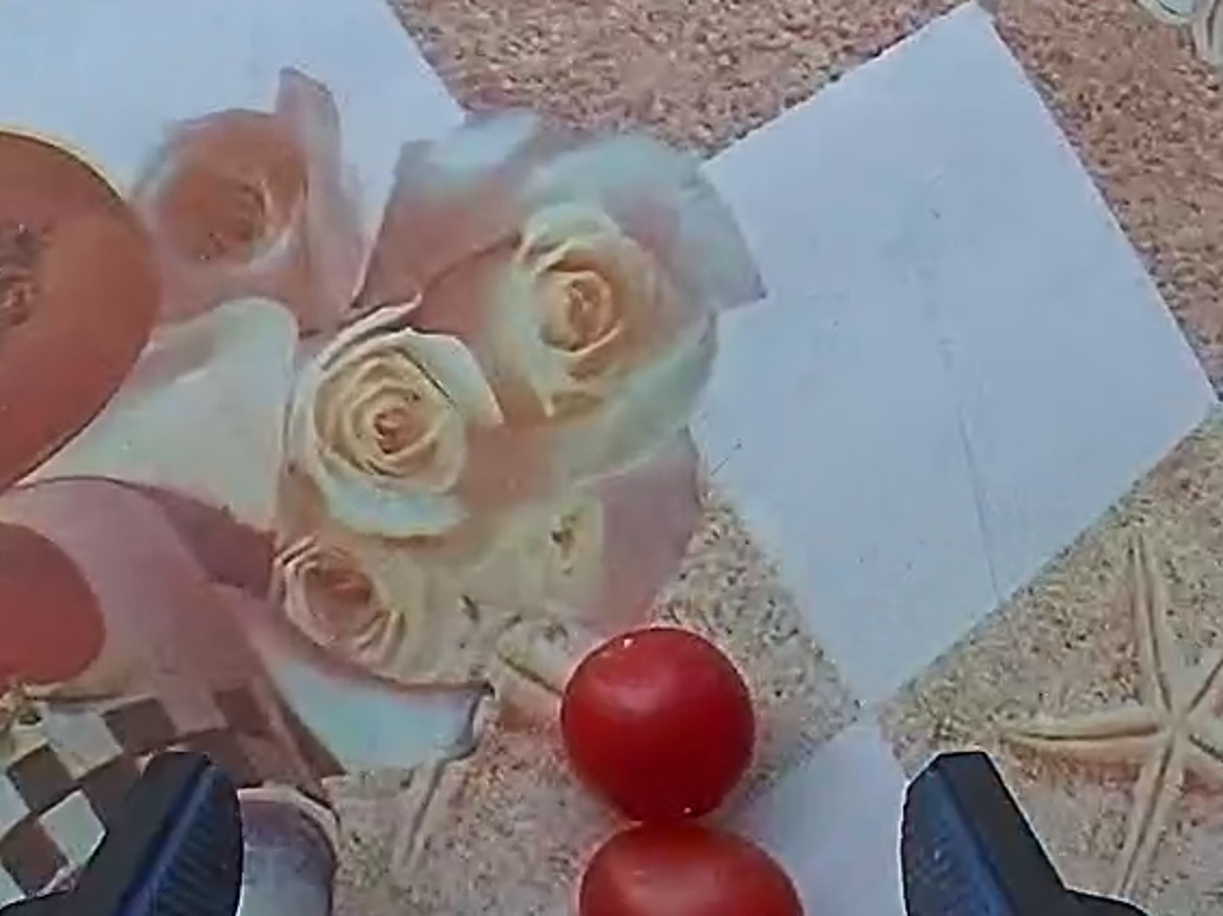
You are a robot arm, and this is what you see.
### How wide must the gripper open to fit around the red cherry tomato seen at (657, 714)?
2.0cm

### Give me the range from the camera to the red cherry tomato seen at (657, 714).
13.0cm

